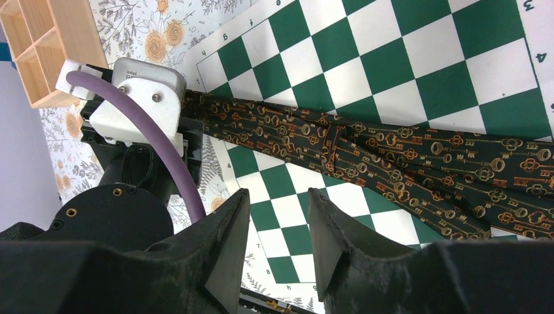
the wooden box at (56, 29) approach depth from the jaw tips - 30cm
lateral gap from the fingertips to the wooden box - 30cm to the left
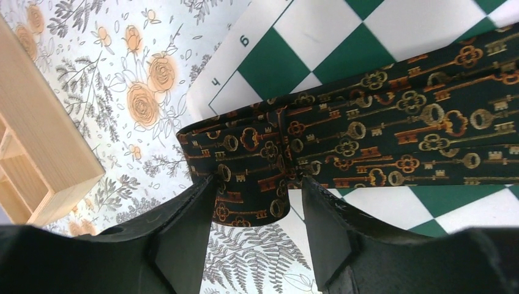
the wooden box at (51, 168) approach depth from the jaw tips - 7cm
lateral gap from the fingertips to the wooden box - 21cm to the left
